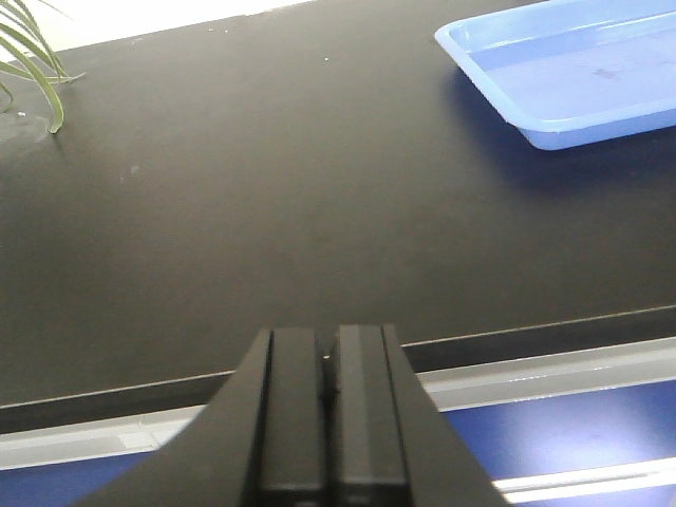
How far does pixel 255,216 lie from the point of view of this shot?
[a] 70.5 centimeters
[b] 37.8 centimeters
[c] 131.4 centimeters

b

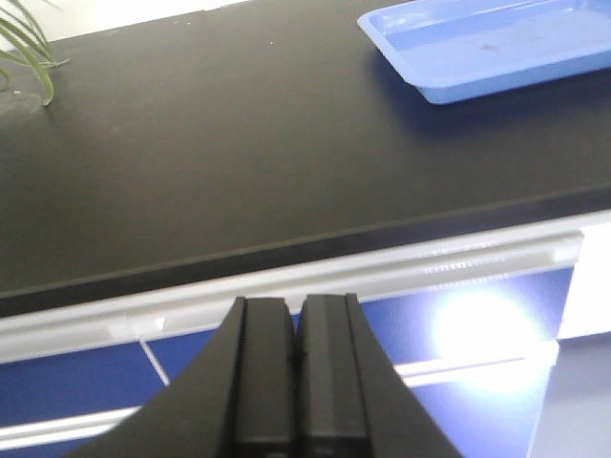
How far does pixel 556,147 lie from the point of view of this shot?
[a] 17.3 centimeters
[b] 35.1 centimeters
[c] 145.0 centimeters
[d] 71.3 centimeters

b

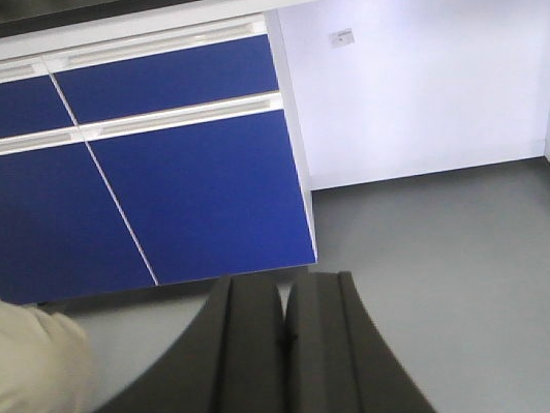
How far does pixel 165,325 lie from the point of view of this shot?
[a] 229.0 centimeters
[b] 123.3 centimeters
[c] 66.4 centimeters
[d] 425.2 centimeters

b

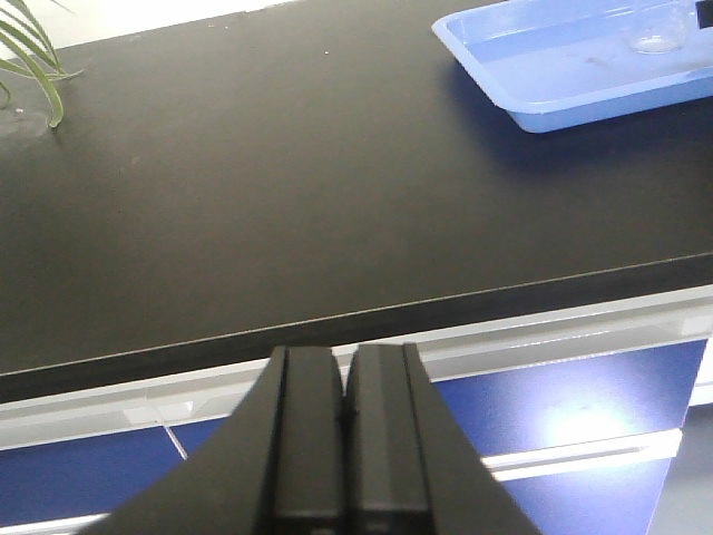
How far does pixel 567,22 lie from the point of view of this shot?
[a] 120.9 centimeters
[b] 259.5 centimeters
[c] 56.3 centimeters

c

